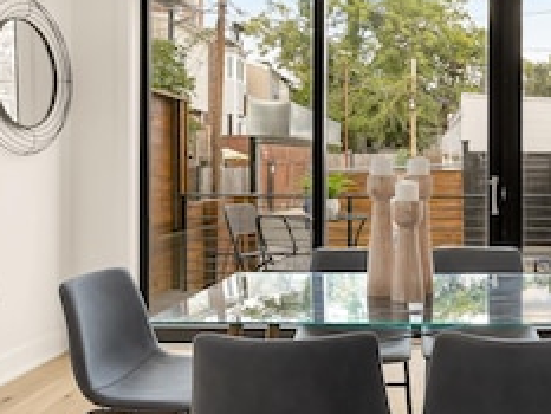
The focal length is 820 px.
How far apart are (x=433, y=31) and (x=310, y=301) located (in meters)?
2.93

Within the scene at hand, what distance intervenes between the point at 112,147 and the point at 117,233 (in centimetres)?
51

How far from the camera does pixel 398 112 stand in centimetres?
496

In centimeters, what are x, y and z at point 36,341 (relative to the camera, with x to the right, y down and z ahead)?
(-127, 73, 485)

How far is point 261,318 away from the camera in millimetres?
2192

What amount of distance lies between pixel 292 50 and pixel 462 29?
106cm

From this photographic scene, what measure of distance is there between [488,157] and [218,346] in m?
3.49

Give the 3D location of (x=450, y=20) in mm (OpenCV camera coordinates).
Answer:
(1064, -1138, 4867)

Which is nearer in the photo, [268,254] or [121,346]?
[121,346]

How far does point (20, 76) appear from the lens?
4622 millimetres

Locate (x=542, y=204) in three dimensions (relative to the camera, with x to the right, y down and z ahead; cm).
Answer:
(164, -1, 486)

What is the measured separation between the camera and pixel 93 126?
5.19m

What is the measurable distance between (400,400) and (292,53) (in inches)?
89.5

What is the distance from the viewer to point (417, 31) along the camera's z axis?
4.91m

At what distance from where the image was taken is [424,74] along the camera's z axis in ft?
16.2

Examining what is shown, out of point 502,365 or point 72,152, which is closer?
point 502,365

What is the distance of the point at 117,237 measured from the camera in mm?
5179

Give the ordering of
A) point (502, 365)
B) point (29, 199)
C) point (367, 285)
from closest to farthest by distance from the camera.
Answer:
point (502, 365)
point (367, 285)
point (29, 199)

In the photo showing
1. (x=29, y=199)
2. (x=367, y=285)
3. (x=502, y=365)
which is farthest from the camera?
(x=29, y=199)

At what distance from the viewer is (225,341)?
1.73 metres

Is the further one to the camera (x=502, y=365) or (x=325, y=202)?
(x=325, y=202)

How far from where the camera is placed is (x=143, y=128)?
5274 mm

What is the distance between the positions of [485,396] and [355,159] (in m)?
3.43
